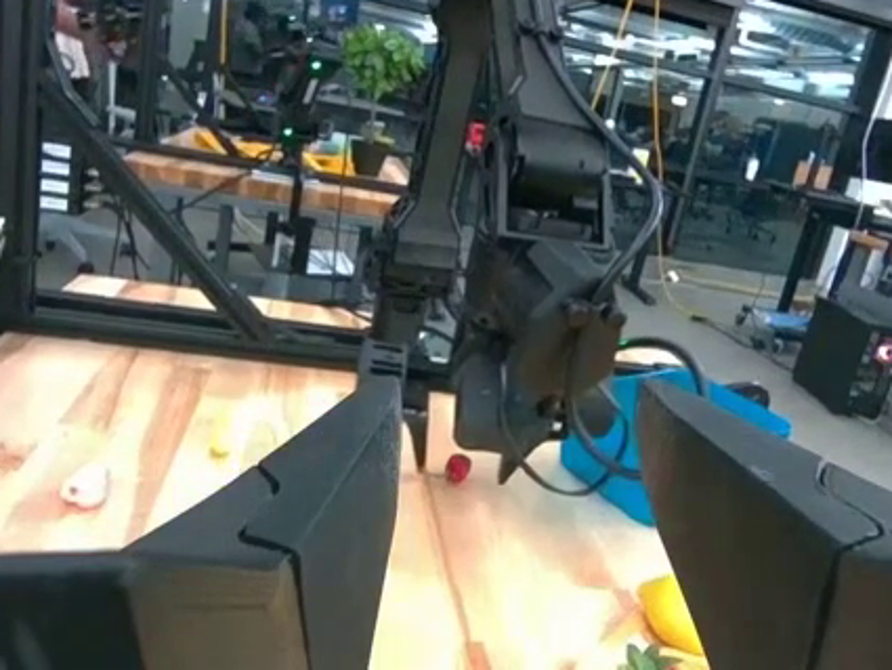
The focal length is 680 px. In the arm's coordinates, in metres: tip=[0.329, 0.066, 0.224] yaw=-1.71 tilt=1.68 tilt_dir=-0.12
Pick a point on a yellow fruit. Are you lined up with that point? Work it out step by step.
Yellow fruit: pixel (657, 593)
Where the gripper would land if it went straight down: below the image
Error right in the image ≈ 0.145 m
Error up in the image ≈ 0.250 m
Image right, in the arm's axes = (cos(yaw), sin(yaw)) = (cos(-1.71), sin(-1.71)) = (-0.139, -0.990)
Image up, in the arm's axes = (-sin(yaw), cos(yaw)) = (0.990, -0.139)
Move = error right · image right + error up · image up = 0.145 · (-0.139, -0.990) + 0.250 · (0.990, -0.139) = (0.227, -0.178) m
New position = tip + move = (0.329, 0.066) + (0.227, -0.178) = (0.556, -0.112) m
Length of the move = √(0.227² + (-0.178)²) = 0.288 m
Lined up (within 0.02 m)? 0.288 ≥ 0.02, so no
